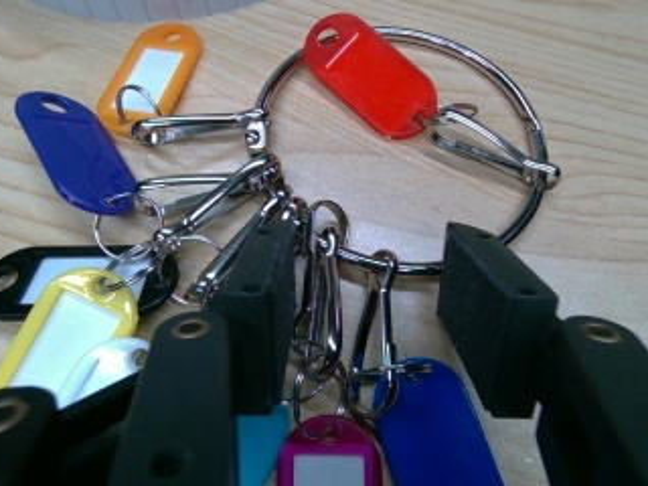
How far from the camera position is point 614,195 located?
4.85 inches

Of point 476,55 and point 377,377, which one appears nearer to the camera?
point 377,377

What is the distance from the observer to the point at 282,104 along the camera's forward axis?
137mm

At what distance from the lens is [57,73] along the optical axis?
0.143m

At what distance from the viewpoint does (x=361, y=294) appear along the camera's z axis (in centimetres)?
11.1

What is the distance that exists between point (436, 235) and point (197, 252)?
64mm

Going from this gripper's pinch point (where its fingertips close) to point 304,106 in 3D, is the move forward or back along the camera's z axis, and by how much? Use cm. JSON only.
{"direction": "forward", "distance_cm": 2.4}

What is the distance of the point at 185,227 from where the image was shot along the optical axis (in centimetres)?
10.9

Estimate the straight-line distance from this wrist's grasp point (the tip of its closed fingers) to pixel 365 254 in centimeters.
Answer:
0.5

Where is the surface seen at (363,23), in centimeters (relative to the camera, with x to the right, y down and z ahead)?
(1.2, -6.8, 13.6)

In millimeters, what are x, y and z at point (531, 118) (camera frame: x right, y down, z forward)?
(63, -38, 131)

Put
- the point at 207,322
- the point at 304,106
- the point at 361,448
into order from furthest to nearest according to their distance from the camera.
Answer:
the point at 304,106, the point at 361,448, the point at 207,322

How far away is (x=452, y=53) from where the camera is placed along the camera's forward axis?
5.70 inches

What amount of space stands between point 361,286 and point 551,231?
55mm

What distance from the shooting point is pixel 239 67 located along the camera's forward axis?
143 millimetres

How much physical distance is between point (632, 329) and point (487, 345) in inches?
2.35

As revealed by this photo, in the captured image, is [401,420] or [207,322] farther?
[401,420]

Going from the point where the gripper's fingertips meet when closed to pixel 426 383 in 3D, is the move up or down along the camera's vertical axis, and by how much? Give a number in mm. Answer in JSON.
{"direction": "down", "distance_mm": 25}

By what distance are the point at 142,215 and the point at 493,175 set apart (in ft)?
0.325

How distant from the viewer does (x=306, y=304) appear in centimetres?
10.2

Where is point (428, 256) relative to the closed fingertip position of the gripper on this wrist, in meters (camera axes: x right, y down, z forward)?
(0.016, -0.003, 0.003)

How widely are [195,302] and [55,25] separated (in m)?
0.117

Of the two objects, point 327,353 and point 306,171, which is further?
point 306,171

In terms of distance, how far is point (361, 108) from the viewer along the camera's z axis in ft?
0.431

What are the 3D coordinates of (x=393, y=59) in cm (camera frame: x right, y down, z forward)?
(2.1, -5.5, 13.1)

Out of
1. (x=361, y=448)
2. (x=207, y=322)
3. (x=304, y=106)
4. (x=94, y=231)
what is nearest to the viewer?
(x=207, y=322)
